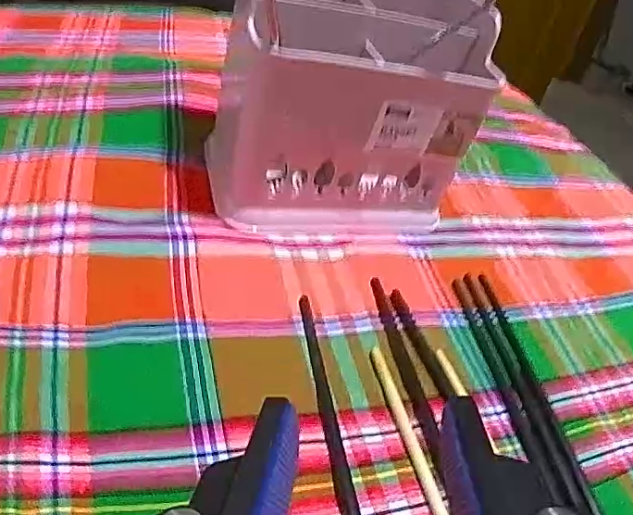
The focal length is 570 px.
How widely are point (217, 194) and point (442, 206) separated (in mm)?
157

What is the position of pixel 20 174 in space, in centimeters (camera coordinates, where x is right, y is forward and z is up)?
(-17.7, 30.4, 4.9)

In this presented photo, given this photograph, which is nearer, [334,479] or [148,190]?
[334,479]

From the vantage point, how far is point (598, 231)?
16.17 inches

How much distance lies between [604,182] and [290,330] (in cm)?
35.7

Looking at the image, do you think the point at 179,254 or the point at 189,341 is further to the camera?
the point at 179,254

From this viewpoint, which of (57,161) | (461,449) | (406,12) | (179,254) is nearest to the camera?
(461,449)

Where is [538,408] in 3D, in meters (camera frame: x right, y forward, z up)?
(0.112, 0.267, -0.077)

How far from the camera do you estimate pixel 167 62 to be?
44.2 centimetres

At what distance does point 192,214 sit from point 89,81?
16.0cm

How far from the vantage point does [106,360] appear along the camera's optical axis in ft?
0.772

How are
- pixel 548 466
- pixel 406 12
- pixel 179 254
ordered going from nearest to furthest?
1. pixel 548 466
2. pixel 179 254
3. pixel 406 12

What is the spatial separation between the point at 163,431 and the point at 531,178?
357mm

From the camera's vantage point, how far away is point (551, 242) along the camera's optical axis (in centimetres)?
38.5

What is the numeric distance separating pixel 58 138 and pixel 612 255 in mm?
400

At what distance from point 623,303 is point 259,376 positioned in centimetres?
25.5

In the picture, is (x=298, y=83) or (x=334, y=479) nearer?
(x=334, y=479)

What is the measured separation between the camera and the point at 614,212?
0.437 metres

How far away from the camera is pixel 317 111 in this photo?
0.284m

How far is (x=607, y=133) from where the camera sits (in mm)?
2740

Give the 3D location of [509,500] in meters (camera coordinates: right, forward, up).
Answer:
(0.030, 0.081, -0.039)

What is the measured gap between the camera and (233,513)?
83 millimetres

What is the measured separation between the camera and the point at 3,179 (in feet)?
0.976
